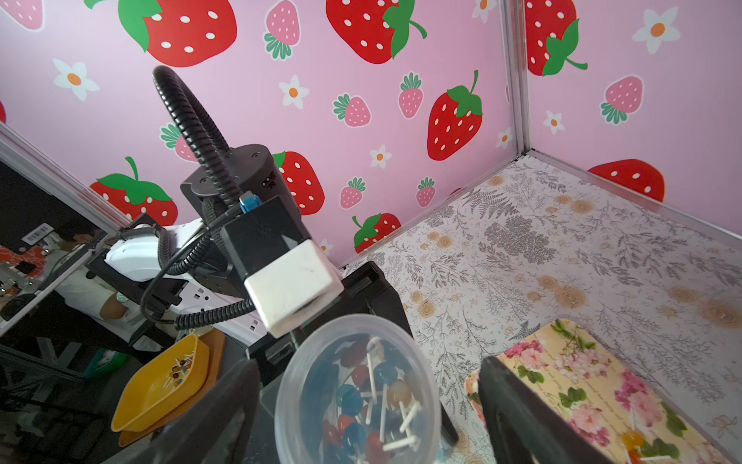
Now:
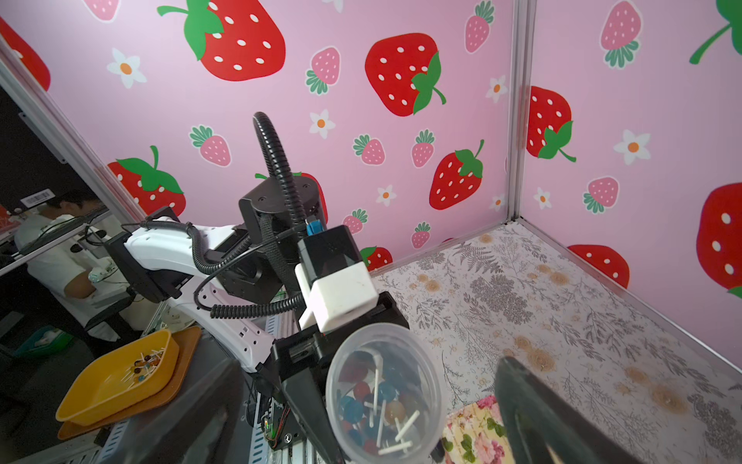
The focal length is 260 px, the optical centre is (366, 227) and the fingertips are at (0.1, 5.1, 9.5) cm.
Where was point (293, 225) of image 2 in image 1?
[229, 207]
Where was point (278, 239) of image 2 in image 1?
[216, 227]
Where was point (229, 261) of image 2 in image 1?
[191, 257]
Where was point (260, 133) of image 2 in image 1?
[161, 98]
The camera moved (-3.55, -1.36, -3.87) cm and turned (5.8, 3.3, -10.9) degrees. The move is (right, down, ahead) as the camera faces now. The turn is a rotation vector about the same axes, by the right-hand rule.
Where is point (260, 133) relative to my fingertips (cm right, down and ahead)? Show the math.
Same point in image 1: (161, 98)
Lens distortion: small
Corrected for the turn = (161, 98) rotated by (-5.8, -3.3, 10.9) degrees = (173, 88)
Disparity in x = 173 − 260 = -87 px
Pixels from centre = 173 − 366 = -193 px
Depth = (focal length × move right − pixels from centre × move ahead) / disparity = (260 × (-3.55) − (-193) × (-3.87)) / (-87) = (-923 − 746.91) / (-87) = -1669.91 / (-87) = 19.2 cm
Right of the camera ≈ -7.8 cm
Down from the camera ≈ -6.5 cm
Offset = (right, down, depth) − fingertips = (-7.8, -6.5, 19.2) − (0.1, 5.1, 9.5) = (-7.9, -11.6, 9.7) cm
Between the fingers? no
